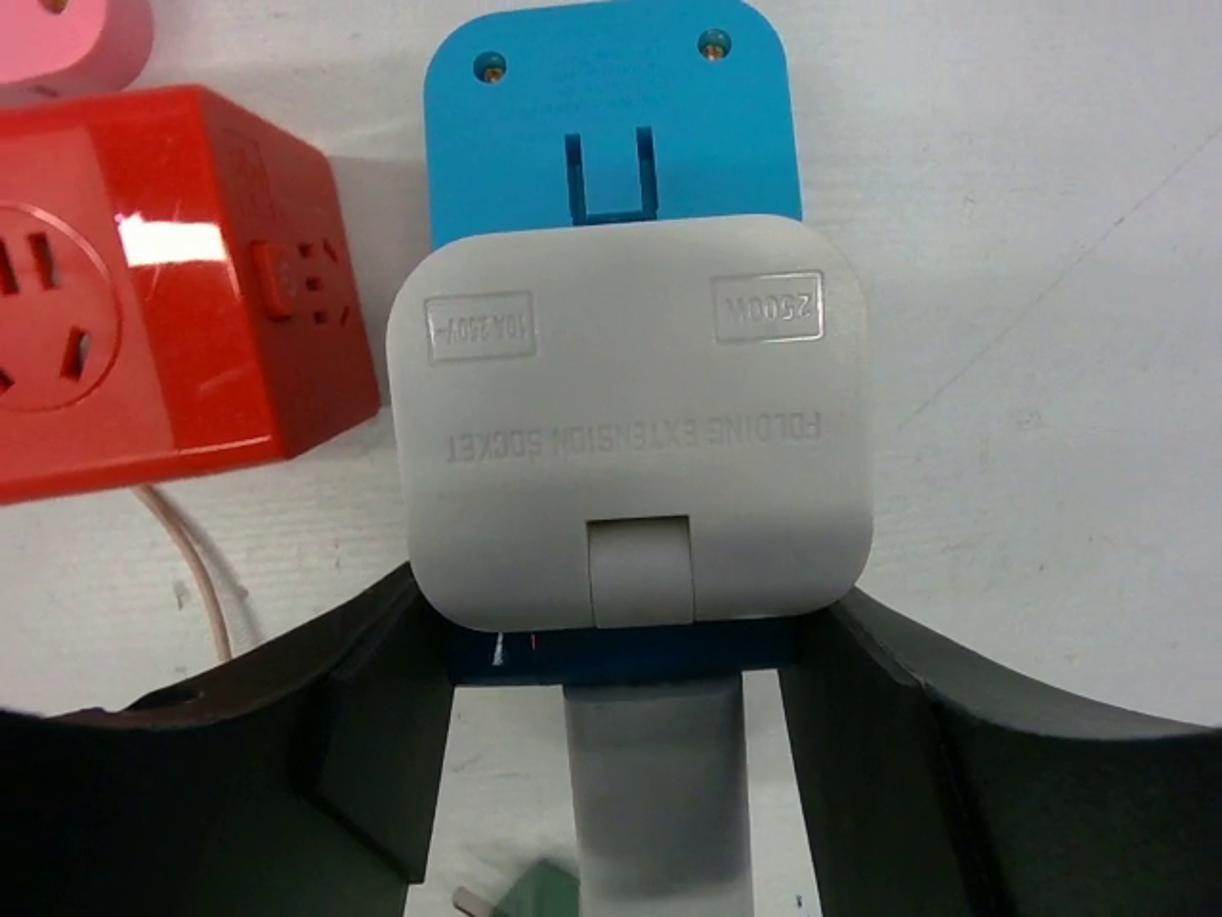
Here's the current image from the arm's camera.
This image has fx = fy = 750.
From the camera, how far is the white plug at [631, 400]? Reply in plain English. 0.102 meters from the camera.
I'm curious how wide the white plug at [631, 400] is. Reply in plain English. Best guess: 0.064 meters.
